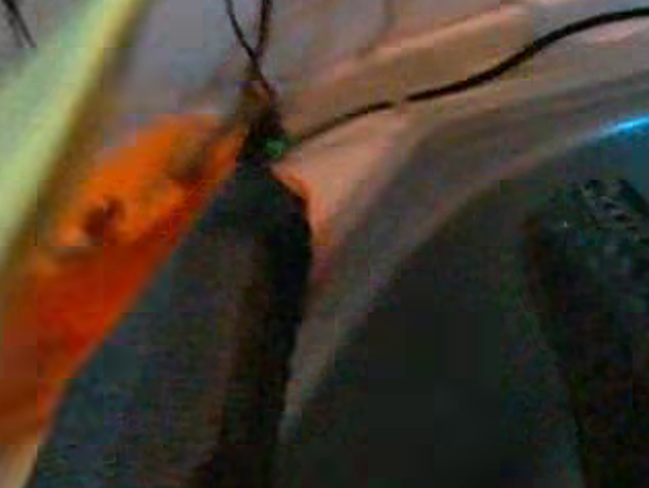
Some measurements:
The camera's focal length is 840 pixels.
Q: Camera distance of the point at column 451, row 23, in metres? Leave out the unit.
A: 0.479
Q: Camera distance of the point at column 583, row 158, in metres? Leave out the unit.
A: 0.369
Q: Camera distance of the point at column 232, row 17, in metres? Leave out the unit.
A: 0.529
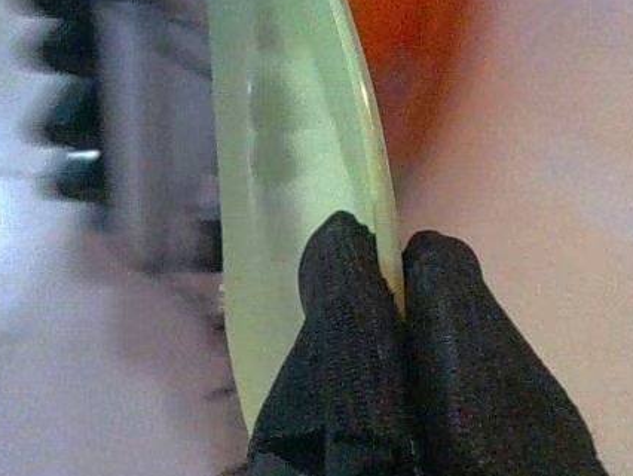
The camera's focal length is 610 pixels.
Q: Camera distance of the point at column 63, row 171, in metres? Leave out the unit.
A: 0.785
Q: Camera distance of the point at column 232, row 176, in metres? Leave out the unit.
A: 0.233
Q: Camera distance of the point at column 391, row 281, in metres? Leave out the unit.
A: 0.082
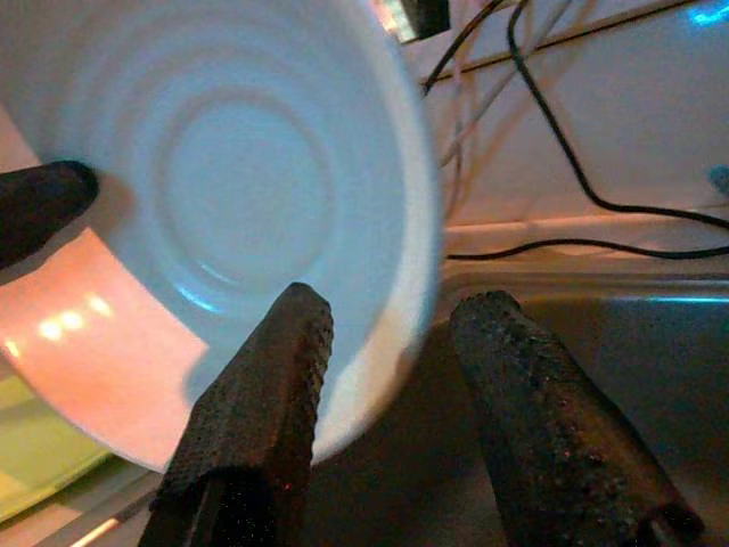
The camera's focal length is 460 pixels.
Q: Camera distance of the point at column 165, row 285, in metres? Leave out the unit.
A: 0.180
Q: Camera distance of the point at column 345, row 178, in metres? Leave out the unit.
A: 0.132
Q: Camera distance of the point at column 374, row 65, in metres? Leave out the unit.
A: 0.091
